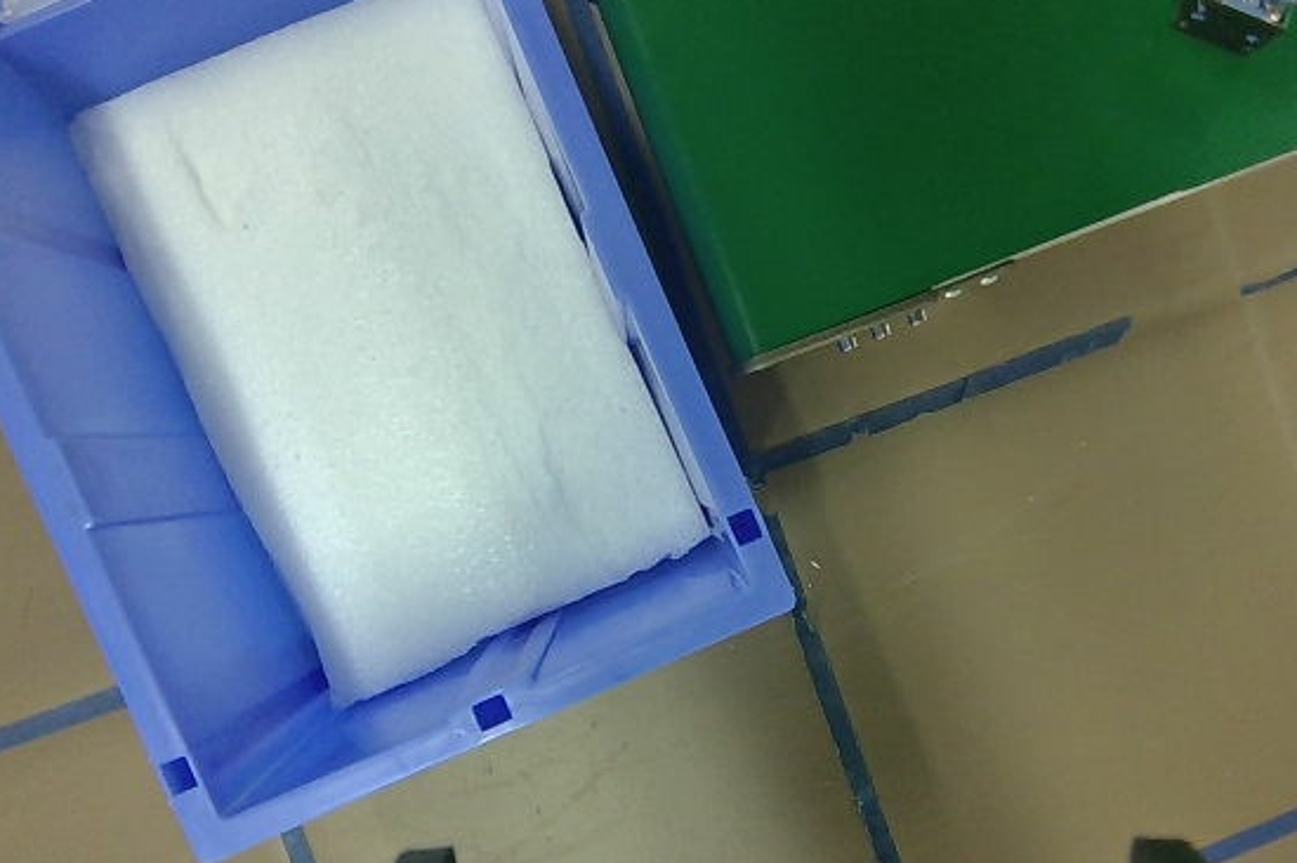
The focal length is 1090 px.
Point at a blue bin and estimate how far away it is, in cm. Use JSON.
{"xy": [203, 637], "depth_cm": 36.9}
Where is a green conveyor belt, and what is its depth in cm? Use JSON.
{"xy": [890, 97], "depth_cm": 40.4}
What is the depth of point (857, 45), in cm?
40.4
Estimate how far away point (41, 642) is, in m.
0.460
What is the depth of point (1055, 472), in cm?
48.5
